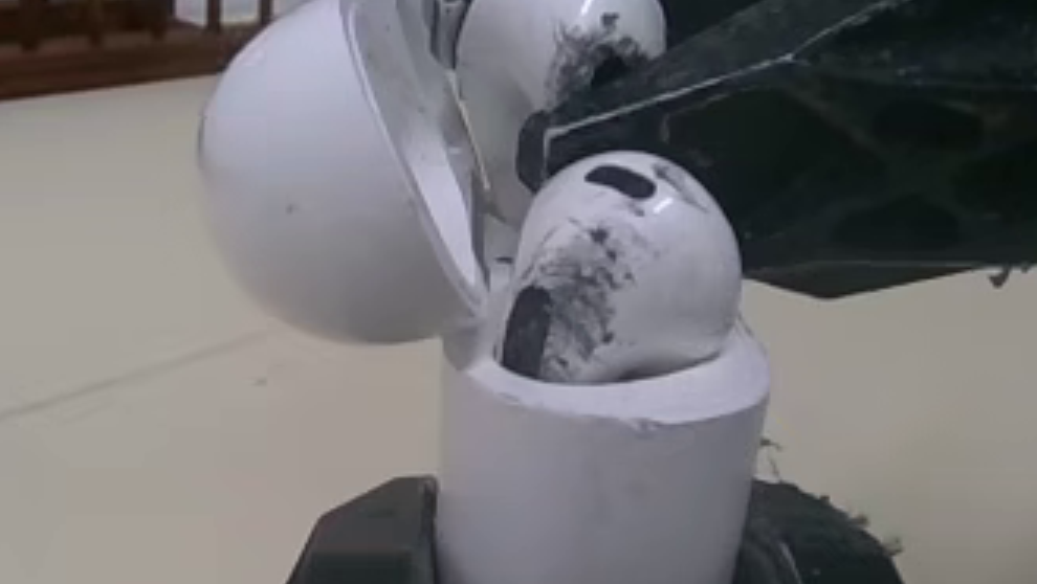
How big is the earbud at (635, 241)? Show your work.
Real size ~ 1.4 cm
Edge pixels: (609, 380), (651, 158)
Apparent size = sqrt((651 - 609)**2 + (380 - 158)**2) = 226 px
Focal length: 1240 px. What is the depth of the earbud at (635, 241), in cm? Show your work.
Distance from the camera = focal length * real size / apparent size = 1240 * 1.4 / 226 = 7.7 cm
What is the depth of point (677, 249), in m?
0.072
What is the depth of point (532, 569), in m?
0.075
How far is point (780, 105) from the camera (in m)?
0.086
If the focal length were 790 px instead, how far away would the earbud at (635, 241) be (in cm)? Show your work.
Distance from the camera = focal length * real size / apparent size = 790 * 1.4 / 226 = 4.9 cm
